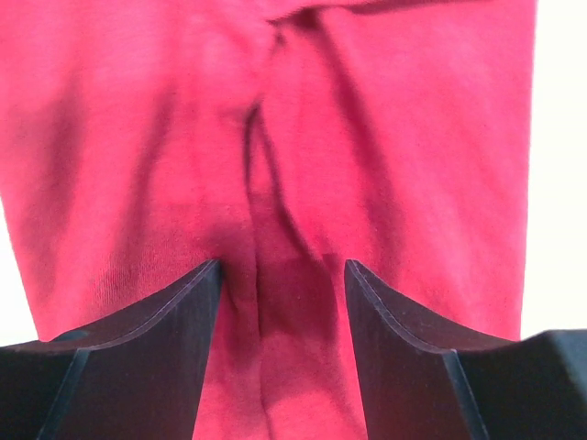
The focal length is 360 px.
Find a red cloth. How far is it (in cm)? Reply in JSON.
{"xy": [284, 139], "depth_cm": 15.1}
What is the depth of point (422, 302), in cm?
16.6
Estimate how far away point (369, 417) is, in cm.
10.2
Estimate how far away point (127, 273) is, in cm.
14.1
